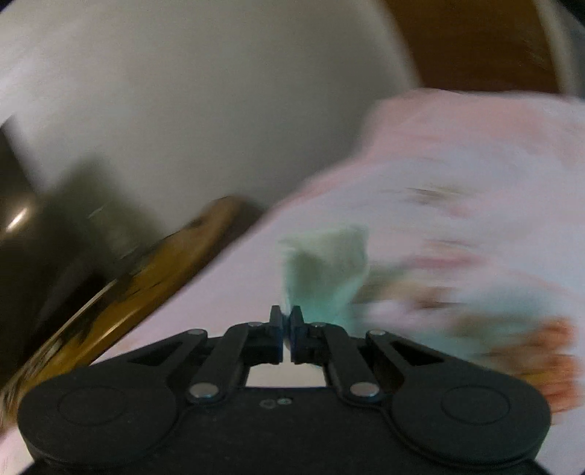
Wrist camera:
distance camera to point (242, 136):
40.0 inches.
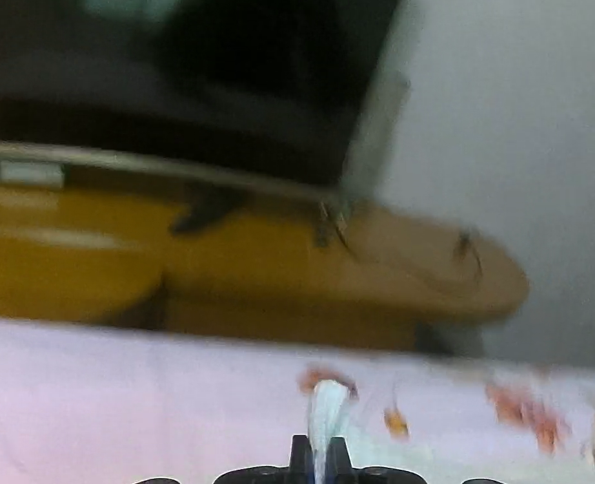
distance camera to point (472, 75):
37.6 inches.
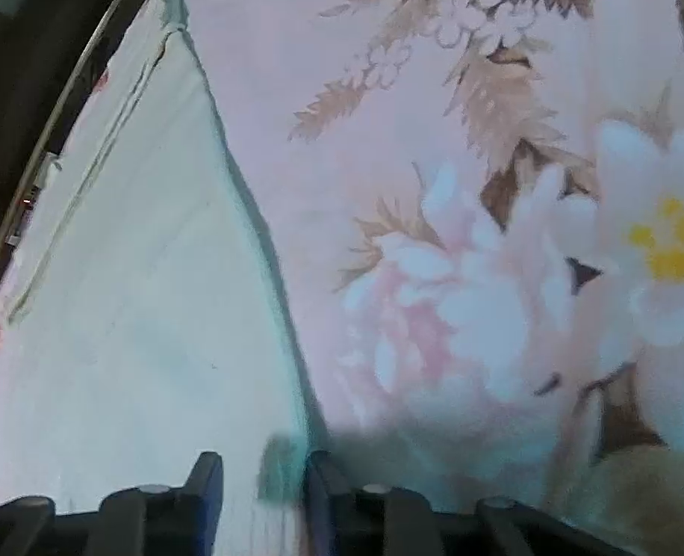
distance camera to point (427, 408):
4.7 inches.
